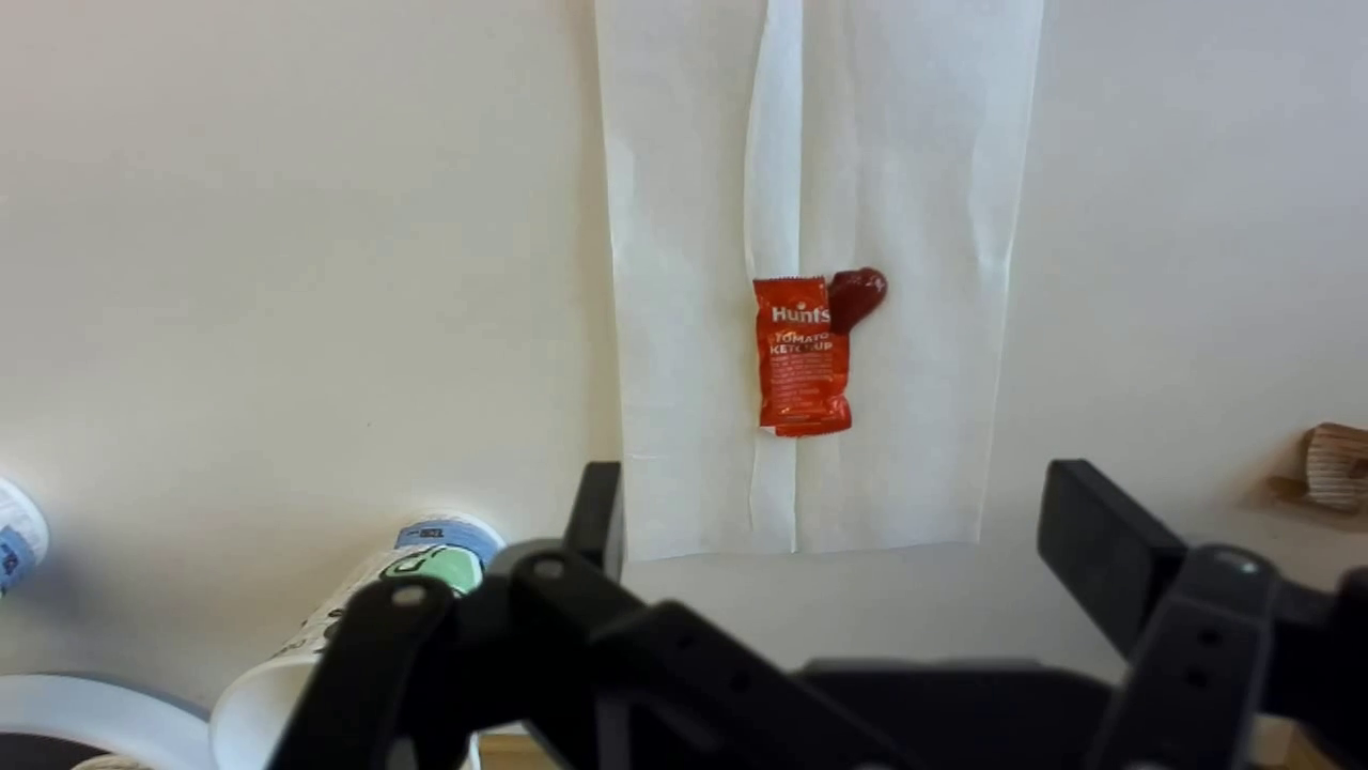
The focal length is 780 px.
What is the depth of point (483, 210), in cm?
30.3
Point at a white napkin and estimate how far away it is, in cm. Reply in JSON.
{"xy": [814, 140], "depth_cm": 28.9}
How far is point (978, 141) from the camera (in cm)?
28.7
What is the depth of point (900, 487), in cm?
34.6
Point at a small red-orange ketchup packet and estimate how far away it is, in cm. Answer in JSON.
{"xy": [805, 354], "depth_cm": 31.8}
